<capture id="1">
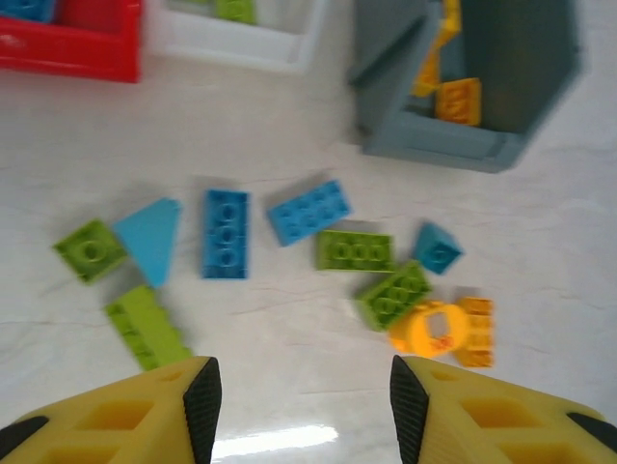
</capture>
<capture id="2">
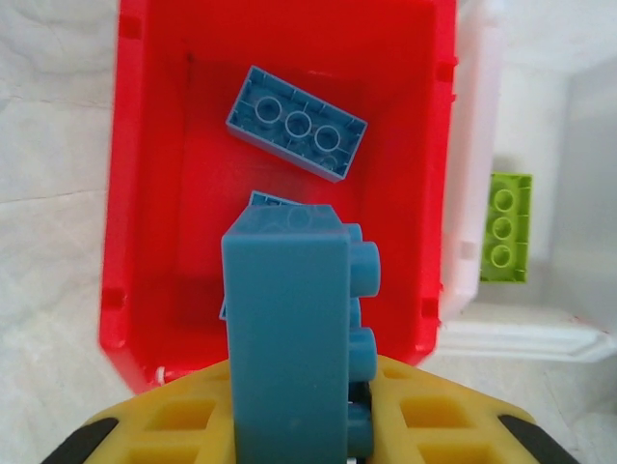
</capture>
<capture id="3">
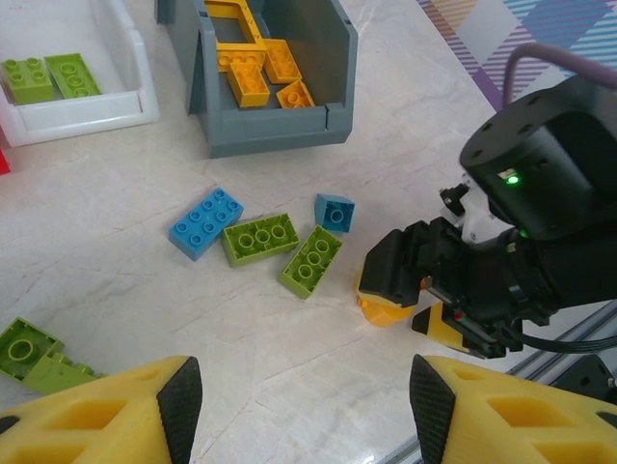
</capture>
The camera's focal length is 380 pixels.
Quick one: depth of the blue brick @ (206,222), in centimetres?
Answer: 32.9 centimeters
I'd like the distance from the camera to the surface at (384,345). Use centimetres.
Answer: 35.4 centimeters
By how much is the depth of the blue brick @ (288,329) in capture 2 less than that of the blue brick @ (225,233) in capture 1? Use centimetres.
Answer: 21.0 centimeters
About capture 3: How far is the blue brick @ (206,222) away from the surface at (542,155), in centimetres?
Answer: 25.0 centimeters
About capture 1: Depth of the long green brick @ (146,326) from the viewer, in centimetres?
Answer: 23.3 centimeters
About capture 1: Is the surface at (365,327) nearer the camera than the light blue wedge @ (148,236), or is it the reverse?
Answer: The light blue wedge @ (148,236)
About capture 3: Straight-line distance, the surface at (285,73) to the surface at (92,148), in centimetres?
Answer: 22.4 centimeters
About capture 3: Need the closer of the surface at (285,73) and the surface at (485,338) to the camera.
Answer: The surface at (485,338)
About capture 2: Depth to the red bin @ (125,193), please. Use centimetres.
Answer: 12.4 centimeters
